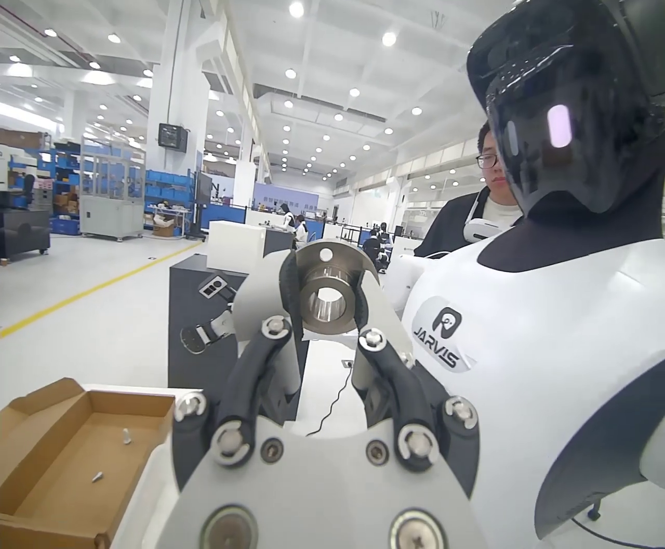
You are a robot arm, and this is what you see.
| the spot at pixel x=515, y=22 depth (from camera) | 0.6 feet |
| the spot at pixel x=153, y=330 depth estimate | 7.4 feet |
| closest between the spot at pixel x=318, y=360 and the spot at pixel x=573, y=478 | The spot at pixel x=573, y=478 |
